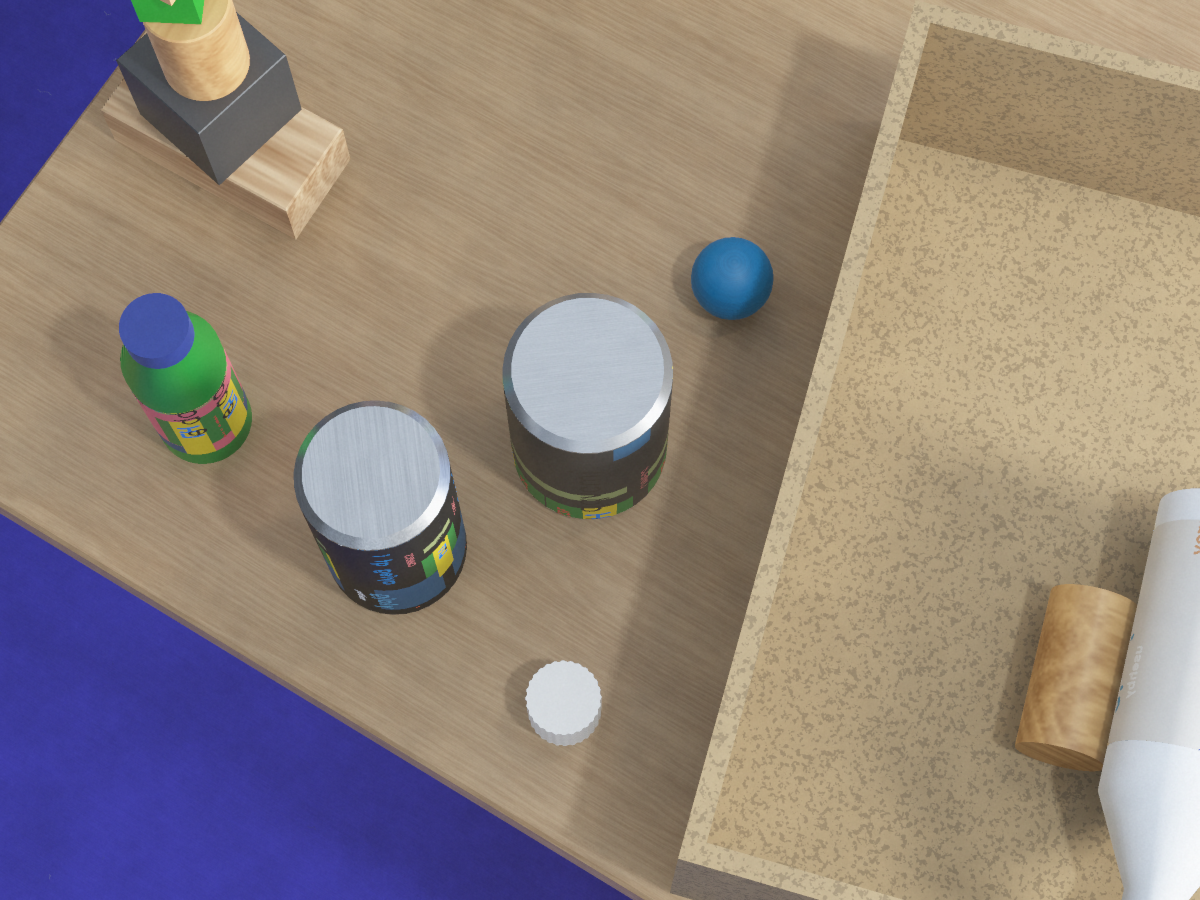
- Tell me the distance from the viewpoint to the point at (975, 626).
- approx. 100.4 cm
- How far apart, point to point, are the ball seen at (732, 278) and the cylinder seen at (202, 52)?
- approx. 26.5 cm
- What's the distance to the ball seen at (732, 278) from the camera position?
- approx. 102.0 cm
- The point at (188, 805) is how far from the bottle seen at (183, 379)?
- approx. 88.7 cm
